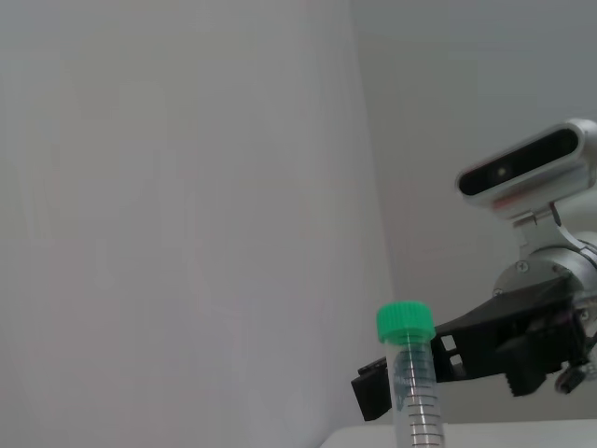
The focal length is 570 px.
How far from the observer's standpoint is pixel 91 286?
0.461m

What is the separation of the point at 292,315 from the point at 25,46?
44.0cm

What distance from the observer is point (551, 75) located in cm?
87.7

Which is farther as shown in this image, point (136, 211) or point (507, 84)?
point (507, 84)

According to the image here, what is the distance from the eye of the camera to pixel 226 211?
2.108ft

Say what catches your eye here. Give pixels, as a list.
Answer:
- tube [416, 391]

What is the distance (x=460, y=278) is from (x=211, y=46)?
57.0cm

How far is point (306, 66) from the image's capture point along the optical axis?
87.1 cm

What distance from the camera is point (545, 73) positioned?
88.2cm

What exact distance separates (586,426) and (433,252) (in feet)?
1.225

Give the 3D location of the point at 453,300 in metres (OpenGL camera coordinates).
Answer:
(0.276, -0.126, -0.976)

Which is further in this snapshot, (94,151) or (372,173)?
(372,173)

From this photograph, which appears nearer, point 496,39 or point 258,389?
point 258,389

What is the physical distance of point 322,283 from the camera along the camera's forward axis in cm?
81.7

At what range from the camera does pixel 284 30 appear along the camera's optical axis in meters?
0.825

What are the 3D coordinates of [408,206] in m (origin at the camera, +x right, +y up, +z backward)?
(0.206, 0.035, -1.009)

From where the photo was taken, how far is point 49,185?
1.452 feet

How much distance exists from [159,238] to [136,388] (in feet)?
0.451
